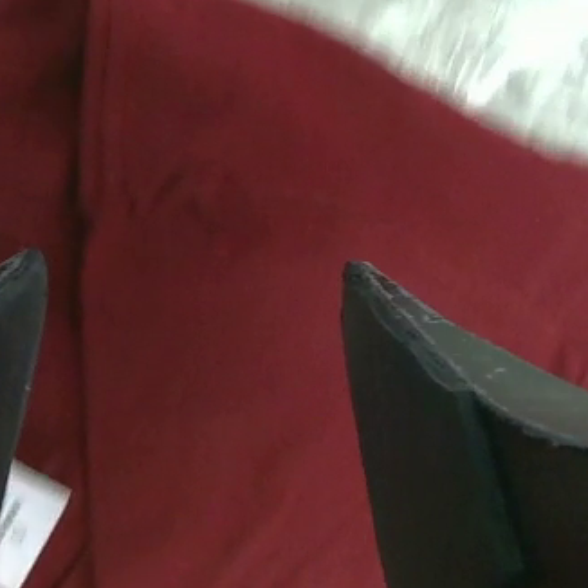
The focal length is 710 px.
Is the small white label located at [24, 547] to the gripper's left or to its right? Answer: Left.
